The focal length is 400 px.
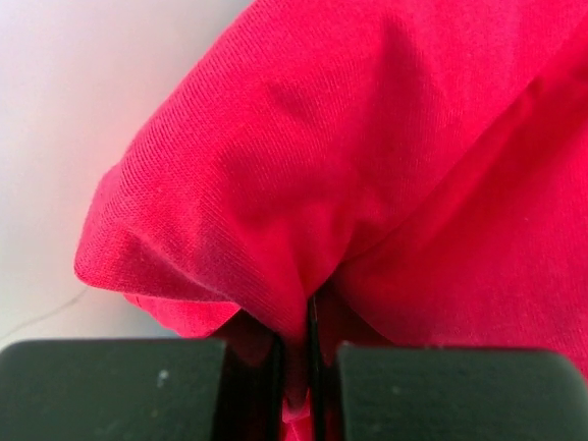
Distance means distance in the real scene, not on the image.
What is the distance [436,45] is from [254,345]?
8.5cm

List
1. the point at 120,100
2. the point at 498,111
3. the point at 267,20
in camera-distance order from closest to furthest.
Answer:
1. the point at 267,20
2. the point at 498,111
3. the point at 120,100

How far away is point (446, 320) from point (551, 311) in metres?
0.031

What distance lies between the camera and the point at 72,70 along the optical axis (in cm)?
13.0

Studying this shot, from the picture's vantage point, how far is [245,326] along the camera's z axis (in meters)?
0.088

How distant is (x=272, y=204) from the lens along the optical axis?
0.094 meters

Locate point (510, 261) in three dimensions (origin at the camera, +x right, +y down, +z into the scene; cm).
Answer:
(6.7, 1.3, 12.2)

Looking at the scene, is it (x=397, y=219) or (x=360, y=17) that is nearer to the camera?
(x=360, y=17)

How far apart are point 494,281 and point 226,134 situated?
0.092m

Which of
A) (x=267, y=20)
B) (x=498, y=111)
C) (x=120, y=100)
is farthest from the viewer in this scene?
(x=120, y=100)

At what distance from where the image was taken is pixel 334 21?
3.62 inches

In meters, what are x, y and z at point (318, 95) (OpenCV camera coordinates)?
(0.006, -0.029, 0.093)

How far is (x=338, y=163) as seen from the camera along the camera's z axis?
10.1 centimetres

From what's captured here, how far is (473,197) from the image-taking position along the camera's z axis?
0.129 m

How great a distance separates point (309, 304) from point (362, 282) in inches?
1.11

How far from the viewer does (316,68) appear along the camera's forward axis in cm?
9.1

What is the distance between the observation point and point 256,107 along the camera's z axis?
0.088 m

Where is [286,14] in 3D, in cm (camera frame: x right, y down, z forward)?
(-0.2, -4.6, 8.9)

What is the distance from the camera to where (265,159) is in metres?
0.090

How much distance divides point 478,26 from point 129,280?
111 mm

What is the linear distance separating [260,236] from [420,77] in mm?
58

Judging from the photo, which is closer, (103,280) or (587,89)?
(103,280)

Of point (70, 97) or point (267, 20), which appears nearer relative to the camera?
point (267, 20)
